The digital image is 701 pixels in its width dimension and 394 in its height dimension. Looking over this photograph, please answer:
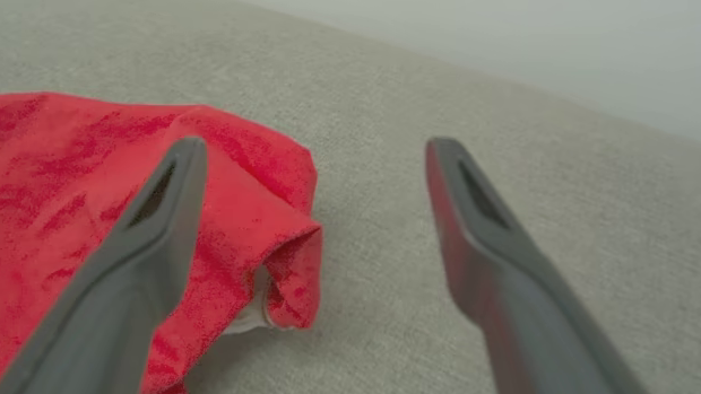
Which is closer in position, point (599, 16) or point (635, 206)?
point (635, 206)

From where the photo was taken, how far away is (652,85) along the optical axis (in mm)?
539

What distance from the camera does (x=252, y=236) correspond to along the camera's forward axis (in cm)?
19.5

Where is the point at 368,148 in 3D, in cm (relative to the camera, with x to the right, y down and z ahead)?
(1.0, -3.0, 33.7)

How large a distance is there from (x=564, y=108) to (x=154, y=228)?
37.6cm

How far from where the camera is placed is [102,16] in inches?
17.55

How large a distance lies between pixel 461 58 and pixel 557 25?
0.108 m

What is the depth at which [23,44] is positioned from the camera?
1.309 ft

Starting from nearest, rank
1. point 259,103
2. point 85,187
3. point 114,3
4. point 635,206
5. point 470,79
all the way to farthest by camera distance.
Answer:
point 85,187 → point 635,206 → point 259,103 → point 470,79 → point 114,3

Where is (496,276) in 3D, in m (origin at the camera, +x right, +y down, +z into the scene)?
(0.020, 0.011, 0.081)

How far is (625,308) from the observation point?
0.268 metres

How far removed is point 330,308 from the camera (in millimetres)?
253

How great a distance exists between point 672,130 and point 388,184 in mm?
384

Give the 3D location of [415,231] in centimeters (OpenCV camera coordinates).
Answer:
(3.3, 1.7, 28.9)

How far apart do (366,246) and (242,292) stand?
85 millimetres

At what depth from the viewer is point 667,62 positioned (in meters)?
0.522

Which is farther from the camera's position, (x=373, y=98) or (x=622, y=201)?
(x=373, y=98)

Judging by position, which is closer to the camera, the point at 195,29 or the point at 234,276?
the point at 234,276

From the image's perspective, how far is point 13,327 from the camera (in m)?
0.232

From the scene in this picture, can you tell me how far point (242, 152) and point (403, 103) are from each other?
172mm

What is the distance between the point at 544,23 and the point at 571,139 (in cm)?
23.6

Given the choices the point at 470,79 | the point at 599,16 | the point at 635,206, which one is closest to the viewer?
the point at 635,206

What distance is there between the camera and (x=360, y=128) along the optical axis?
1.152ft
